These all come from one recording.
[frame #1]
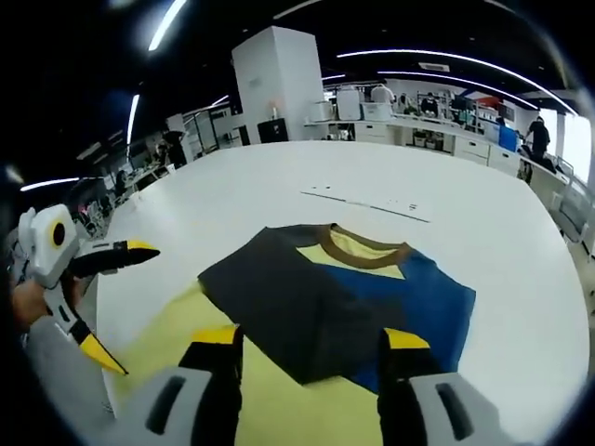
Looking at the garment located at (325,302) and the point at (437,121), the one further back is the point at (437,121).
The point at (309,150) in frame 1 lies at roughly thirty-three inches from the camera.
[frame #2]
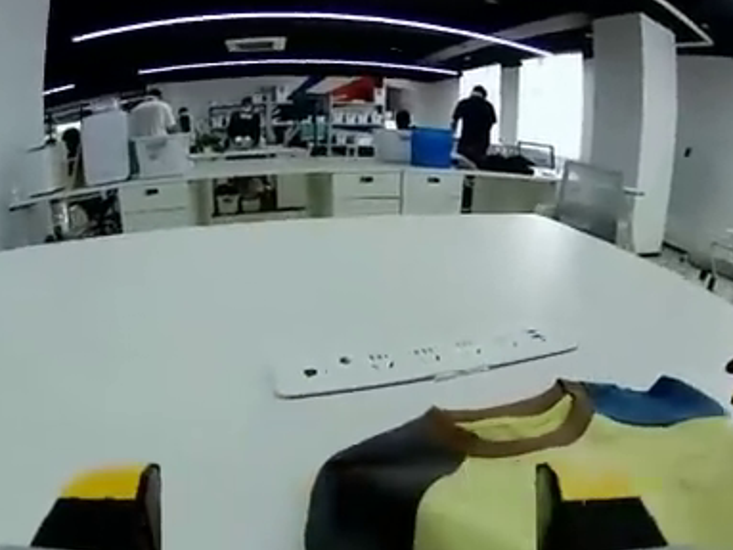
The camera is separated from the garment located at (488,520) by seven inches.
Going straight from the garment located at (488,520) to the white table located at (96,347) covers sixteen inches.
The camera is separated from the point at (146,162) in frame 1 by one hundred fifty-seven inches.
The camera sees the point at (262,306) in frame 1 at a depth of eight inches.
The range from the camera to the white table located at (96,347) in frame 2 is fourteen inches.
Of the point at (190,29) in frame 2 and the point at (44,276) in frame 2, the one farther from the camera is the point at (190,29) in frame 2.
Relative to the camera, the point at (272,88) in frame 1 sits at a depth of eighty-four inches.
